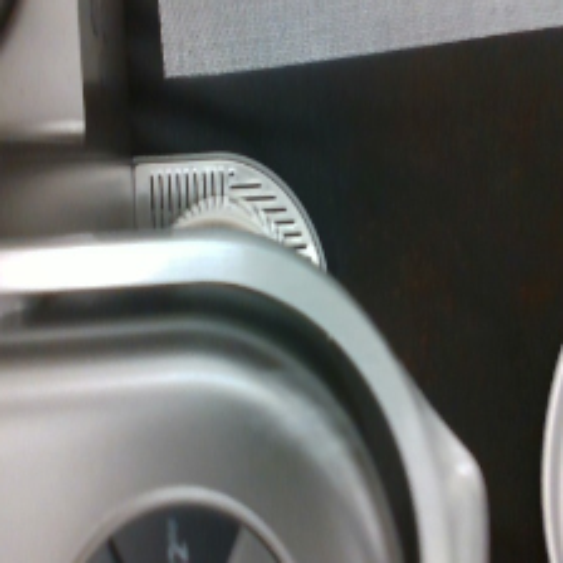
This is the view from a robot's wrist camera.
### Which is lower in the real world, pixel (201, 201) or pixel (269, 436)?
Pixel (201, 201)

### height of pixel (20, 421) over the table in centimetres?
30.5 centimeters

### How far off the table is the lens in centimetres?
43.5 centimeters

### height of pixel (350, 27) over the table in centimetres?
0.0 centimeters

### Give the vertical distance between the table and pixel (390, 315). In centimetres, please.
0.0 centimeters

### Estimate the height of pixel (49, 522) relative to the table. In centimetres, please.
30.7 centimeters

